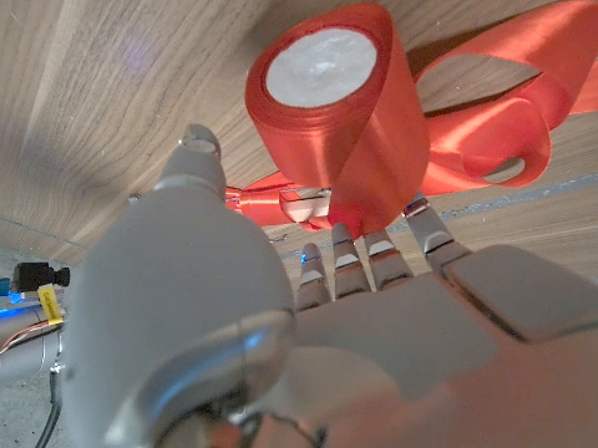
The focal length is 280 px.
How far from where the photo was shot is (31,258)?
2.305 ft

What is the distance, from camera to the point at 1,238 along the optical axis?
0.62 metres

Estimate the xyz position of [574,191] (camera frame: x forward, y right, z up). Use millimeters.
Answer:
(270, 265, 29)

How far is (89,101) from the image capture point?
24.4 centimetres

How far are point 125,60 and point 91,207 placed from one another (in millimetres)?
308

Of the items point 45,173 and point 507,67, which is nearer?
point 507,67

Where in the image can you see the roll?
(333,95)

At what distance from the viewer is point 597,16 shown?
0.15 m

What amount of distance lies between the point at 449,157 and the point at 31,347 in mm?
380

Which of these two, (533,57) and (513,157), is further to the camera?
(513,157)

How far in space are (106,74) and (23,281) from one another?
18.4 cm

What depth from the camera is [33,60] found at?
0.21 m

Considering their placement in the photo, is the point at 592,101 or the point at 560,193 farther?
the point at 560,193

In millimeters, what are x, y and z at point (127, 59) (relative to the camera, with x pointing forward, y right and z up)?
(205, -126, 111)

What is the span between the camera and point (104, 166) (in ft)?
1.08

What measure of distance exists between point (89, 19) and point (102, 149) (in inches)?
5.85

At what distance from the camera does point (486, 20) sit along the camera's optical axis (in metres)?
0.16

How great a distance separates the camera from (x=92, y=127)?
0.897 feet
